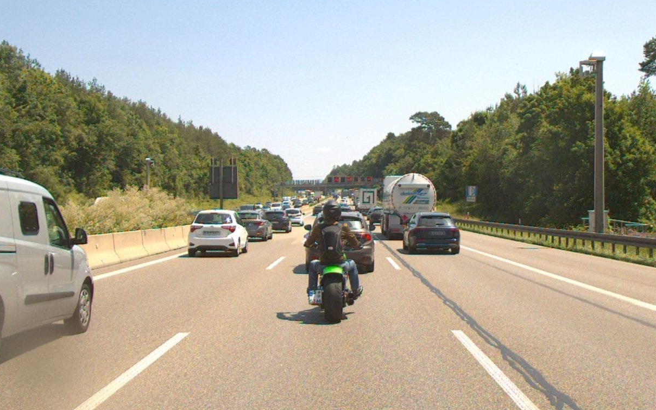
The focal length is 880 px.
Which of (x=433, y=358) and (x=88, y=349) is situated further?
(x=88, y=349)

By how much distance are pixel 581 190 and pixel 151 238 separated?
47.3 metres

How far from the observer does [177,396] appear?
7229 millimetres

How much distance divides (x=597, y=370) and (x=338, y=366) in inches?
99.9

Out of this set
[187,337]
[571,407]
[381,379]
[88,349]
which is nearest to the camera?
[571,407]

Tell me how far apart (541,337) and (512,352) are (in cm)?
134

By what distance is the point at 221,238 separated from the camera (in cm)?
2847

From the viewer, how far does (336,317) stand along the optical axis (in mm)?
11873

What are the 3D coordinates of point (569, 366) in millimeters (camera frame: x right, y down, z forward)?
(2397, 1531, 8615)

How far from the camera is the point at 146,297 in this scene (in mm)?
15550

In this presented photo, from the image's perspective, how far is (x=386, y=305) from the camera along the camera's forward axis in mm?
14320

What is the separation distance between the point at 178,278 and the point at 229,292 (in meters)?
3.88

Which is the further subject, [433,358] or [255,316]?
[255,316]

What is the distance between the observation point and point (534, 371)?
8393mm

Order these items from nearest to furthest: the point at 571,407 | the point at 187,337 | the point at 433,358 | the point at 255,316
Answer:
the point at 571,407 → the point at 433,358 → the point at 187,337 → the point at 255,316

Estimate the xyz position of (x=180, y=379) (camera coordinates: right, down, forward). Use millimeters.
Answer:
(-1340, 1512, 8020)

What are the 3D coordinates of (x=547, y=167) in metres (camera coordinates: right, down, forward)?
(17.50, -2.86, 69.45)

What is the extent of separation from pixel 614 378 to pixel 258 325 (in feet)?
17.2

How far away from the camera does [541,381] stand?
7.92 meters

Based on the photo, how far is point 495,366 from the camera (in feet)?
28.4

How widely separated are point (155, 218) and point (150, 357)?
23.0 metres

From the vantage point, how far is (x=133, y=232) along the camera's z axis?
27.6 metres

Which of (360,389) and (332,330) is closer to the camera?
(360,389)
